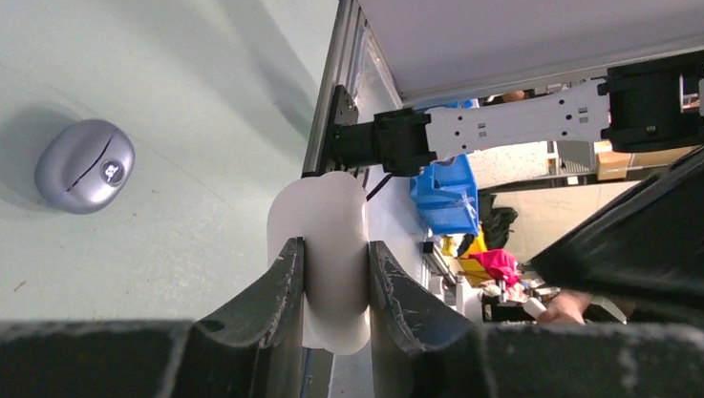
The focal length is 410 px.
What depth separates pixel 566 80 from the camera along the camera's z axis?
822mm

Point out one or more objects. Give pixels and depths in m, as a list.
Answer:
- purple case (84,166): 0.244 m

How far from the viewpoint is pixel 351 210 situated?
13.9cm

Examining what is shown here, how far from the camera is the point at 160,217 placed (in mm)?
320

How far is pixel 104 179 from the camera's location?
254mm

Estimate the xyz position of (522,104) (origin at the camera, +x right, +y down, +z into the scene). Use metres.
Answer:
(0.191, -0.107, 0.464)

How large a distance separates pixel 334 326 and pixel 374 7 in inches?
28.76

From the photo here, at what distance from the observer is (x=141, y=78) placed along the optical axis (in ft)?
1.035

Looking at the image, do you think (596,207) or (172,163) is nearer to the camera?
(172,163)

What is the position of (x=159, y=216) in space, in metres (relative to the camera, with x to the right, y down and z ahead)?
(-0.152, 0.013, 0.320)

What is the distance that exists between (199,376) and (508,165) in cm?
437.0

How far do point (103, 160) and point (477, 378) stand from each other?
28.0 cm

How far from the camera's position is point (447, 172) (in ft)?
3.339

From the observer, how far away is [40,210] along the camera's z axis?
242mm

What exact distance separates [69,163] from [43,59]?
7.2 centimetres

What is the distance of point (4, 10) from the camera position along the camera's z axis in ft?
0.764

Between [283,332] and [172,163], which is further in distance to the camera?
[172,163]
